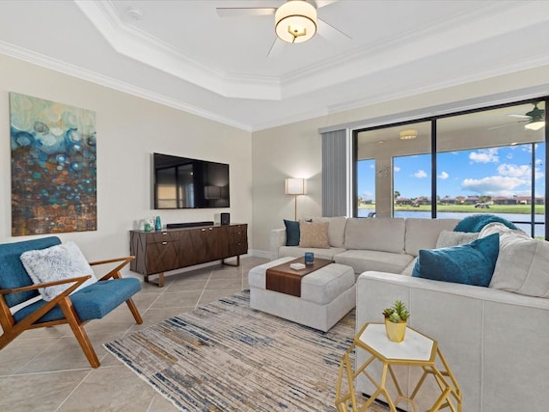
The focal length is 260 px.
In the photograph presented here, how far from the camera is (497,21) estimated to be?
248cm

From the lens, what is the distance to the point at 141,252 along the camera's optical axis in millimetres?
3454

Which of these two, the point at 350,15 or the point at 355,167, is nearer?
the point at 350,15

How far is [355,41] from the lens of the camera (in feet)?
9.82

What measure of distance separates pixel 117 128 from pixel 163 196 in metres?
1.07

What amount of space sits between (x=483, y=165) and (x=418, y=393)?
360cm

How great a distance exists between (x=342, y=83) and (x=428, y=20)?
114 centimetres

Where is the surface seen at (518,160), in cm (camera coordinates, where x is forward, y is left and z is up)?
(331, -319, 59)

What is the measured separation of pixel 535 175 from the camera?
3137 mm

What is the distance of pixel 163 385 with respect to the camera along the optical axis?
5.32 ft

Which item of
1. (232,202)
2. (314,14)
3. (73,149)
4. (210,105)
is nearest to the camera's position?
(314,14)

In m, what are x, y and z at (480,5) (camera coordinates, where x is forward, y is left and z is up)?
(2.41, -1.95, 1.90)

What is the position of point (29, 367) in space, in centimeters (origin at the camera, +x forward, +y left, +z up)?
(185, 169, -111)

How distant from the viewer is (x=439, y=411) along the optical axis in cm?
123

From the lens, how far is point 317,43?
10.0 ft

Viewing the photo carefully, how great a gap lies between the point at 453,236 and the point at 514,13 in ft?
7.16

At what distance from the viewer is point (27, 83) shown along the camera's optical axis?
9.38 ft

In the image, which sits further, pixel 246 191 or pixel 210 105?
pixel 246 191

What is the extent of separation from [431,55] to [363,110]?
1344 millimetres

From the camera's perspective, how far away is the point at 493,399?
1103mm

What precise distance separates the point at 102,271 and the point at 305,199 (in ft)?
10.7

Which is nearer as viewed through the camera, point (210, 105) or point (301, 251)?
point (301, 251)

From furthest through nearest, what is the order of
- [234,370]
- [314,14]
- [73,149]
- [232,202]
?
1. [232,202]
2. [73,149]
3. [314,14]
4. [234,370]
